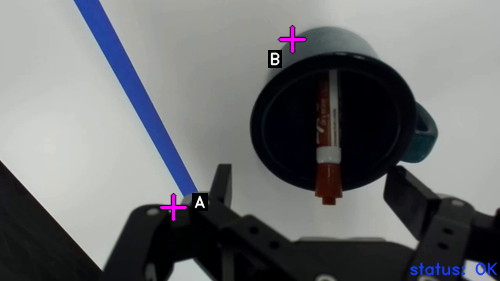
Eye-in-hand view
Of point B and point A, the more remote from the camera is point A.
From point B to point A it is 10.5 inches.
